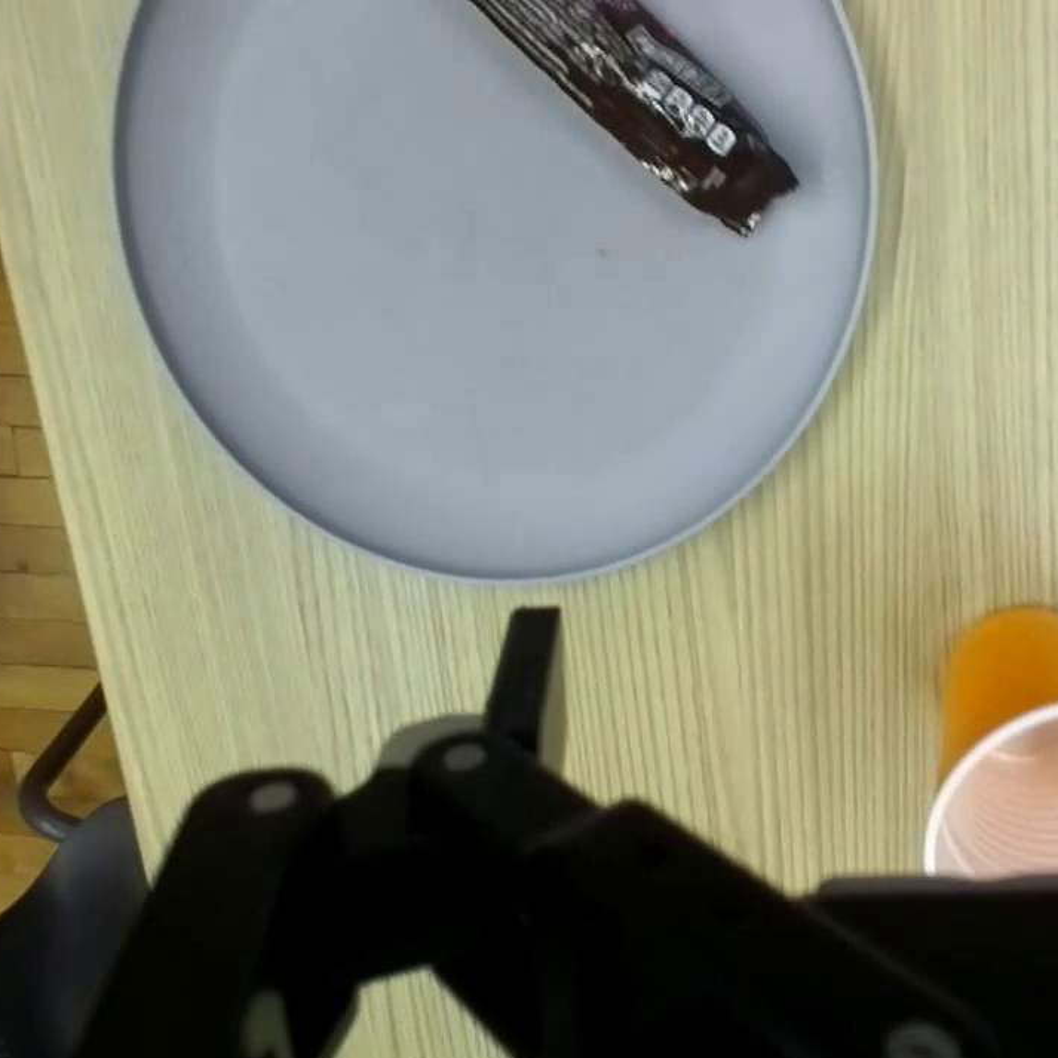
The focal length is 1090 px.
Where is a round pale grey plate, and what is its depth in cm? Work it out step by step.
Location: (494, 358)
Edges: (137, 290), (862, 290)
Apparent size = 862 - 137 = 725 px
Physical size ~ 25.9 cm
Depth = focal length * physical size / apparent size = 1090 * 25.9 / 725 = 38.9 cm
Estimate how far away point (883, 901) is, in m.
0.098
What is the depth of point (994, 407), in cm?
37.1
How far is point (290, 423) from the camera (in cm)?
40.5
